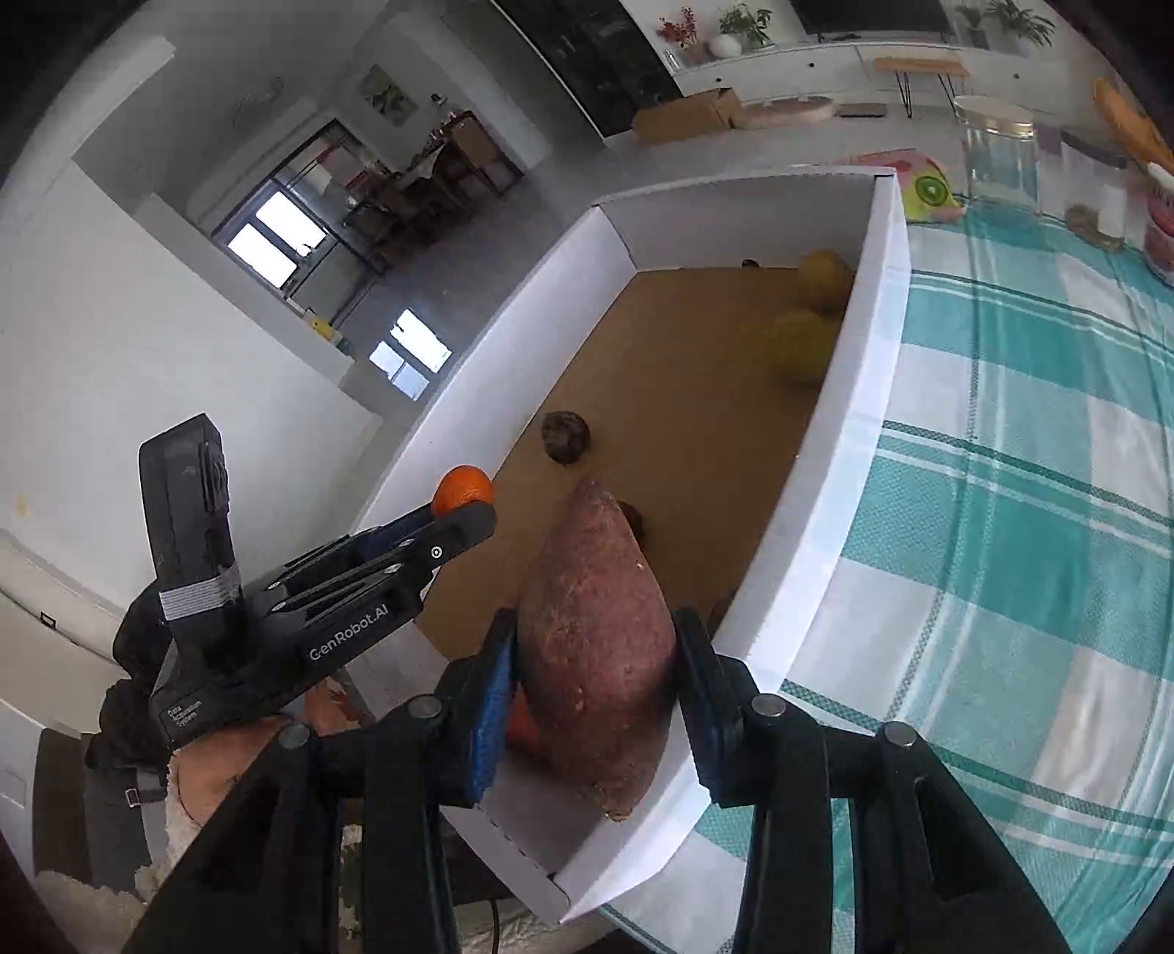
If a hand at the photo's centre reaches for the yellow-green fruit at <825, 273>, does it go left or right?
right
Turn the picture a full 360 degrees. Is the sweet potato now to the right or left of the yellow-green fruit at <825, 273>?
left
If the camera's far clipping plane were pulled steadily inward, which of the sweet potato or the yellow-green fruit at <825, 273> would get clipped first?
the yellow-green fruit
If you set aside whichever of the yellow-green fruit at <825, 273> and the sweet potato is farther from the camera, is the yellow-green fruit at <825, 273> what remains?
no
